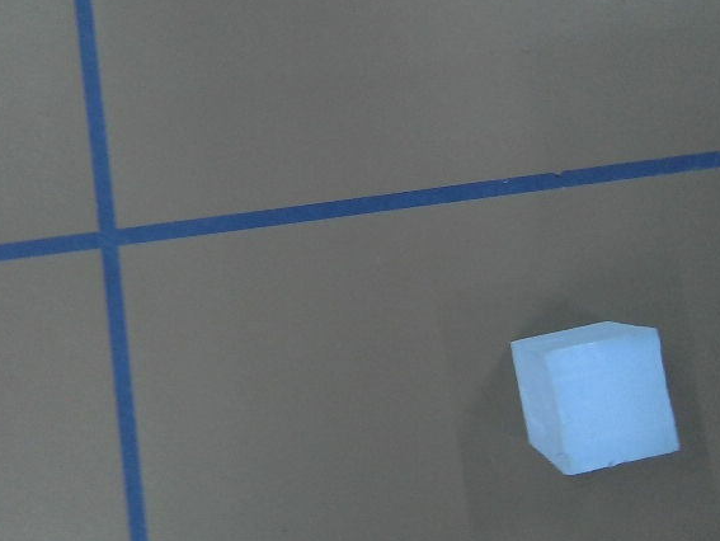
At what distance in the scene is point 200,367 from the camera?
0.349 metres

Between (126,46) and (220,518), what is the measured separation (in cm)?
28.4

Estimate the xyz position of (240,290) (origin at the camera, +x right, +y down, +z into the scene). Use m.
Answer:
(-0.071, 0.012, 0.350)

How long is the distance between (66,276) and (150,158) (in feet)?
0.278

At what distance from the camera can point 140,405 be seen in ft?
1.143

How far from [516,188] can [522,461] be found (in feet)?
0.539

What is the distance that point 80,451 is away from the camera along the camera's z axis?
0.347 m

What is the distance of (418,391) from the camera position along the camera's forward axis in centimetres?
35.1

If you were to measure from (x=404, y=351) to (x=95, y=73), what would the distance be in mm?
246

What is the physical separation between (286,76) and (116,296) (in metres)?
0.164

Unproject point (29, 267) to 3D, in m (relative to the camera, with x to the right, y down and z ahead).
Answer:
(-0.193, -0.002, 0.348)

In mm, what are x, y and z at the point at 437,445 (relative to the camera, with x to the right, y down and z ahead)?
(46, 104, 351)

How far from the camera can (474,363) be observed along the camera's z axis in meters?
0.353

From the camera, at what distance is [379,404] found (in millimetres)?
351

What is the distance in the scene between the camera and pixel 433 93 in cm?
35.4

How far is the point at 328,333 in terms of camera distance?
35.1 centimetres

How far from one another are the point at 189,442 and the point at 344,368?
101mm

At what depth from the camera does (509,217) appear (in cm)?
35.4
